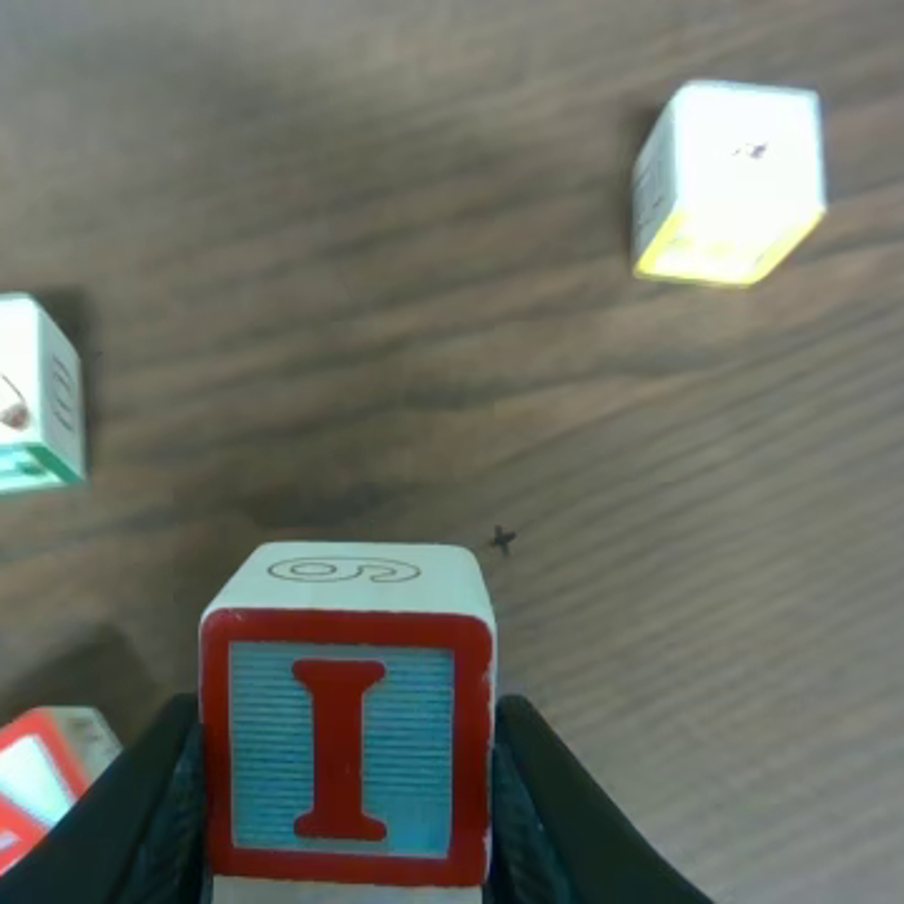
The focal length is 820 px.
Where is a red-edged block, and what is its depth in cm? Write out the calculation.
Position in the image: (347, 629)
Opposite edges: (202, 715), (490, 715)
Apparent size = 490 - 202 = 288 px
Physical size ≈ 2.9 cm
Depth = focal length · physical size / apparent size = 820 · 2.9 / 288 = 8.3 cm
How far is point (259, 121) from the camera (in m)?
0.208
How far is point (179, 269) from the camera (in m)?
0.195
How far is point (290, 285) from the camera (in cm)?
19.4
